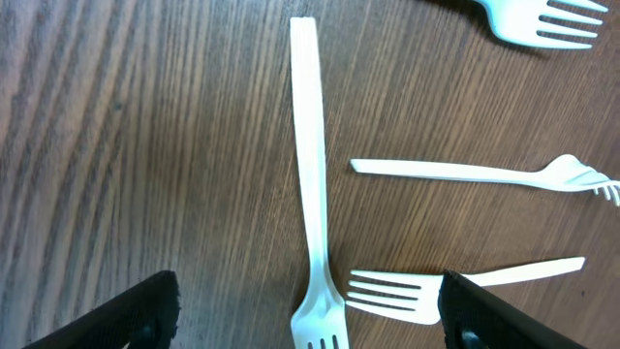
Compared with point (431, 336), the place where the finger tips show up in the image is higher.
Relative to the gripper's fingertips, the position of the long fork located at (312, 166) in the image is higher.
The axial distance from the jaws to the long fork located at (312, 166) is 45 mm.
